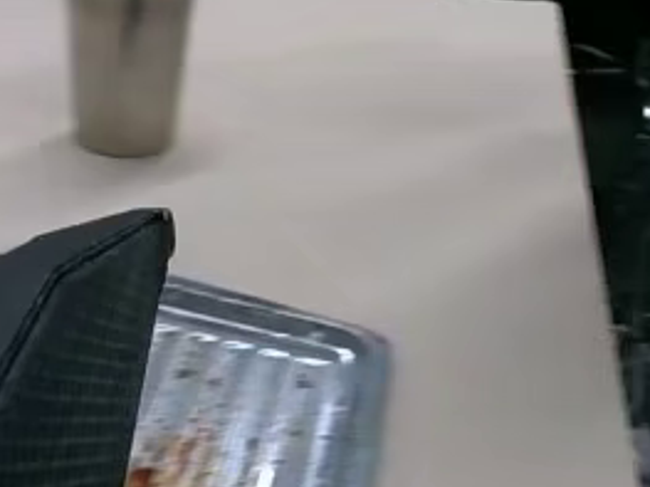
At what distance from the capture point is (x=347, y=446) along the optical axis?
0.978 ft

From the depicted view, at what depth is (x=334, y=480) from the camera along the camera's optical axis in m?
0.286

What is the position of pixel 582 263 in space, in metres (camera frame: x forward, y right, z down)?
(0.426, 0.114, 0.009)

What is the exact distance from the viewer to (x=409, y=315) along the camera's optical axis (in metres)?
0.373

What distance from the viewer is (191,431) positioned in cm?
29.5

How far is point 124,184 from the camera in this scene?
43.4 centimetres

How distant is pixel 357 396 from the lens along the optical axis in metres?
0.318

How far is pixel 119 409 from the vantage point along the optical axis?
3.52 inches

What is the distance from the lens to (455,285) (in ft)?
1.300

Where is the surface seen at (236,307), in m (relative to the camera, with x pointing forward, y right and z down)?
(0.347, -0.031, 0.023)

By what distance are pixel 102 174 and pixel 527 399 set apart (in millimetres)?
214

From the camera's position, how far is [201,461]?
0.285 metres

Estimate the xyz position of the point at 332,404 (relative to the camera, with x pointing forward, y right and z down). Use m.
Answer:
(0.312, 0.003, 0.051)

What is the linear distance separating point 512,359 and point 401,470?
0.079 m
